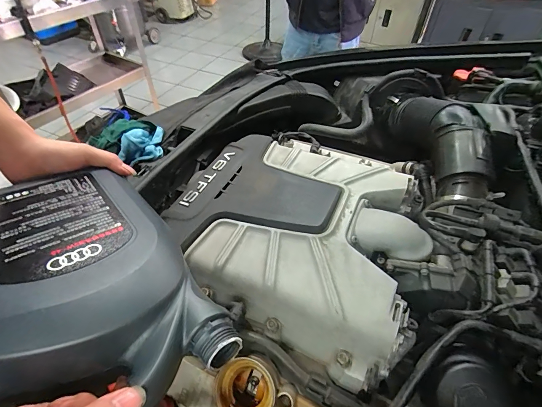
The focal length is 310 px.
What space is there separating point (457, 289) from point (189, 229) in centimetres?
35.2

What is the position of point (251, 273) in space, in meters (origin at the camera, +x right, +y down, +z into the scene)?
(-0.026, 0.089, 0.403)

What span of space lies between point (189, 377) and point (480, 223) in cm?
43.8

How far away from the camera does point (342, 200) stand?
46.8 centimetres

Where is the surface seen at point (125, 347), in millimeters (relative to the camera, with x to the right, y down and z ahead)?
(-117, 115, 247)

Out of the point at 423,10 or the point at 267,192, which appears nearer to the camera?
the point at 267,192

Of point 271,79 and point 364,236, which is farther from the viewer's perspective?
point 271,79

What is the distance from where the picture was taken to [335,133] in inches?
27.21

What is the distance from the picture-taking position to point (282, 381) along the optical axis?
1.260 feet

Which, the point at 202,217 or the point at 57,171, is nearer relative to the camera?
the point at 57,171

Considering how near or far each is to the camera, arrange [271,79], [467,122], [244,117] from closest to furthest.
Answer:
[467,122] < [244,117] < [271,79]

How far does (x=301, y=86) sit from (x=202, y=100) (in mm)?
263

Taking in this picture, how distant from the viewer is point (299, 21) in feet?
4.70

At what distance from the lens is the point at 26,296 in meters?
0.24

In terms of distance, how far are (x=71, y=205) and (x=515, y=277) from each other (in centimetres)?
51.9

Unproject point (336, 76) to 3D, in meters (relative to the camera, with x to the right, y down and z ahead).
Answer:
(0.177, -0.346, 0.863)

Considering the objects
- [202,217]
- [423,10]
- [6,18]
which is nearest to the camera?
[202,217]

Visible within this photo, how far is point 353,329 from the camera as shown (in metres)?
0.36

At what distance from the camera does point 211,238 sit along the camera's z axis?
1.451 ft

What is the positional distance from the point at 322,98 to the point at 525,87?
414mm

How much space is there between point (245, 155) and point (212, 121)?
0.638 ft

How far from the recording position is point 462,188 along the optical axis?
0.52m

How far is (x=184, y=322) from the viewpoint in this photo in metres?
0.27
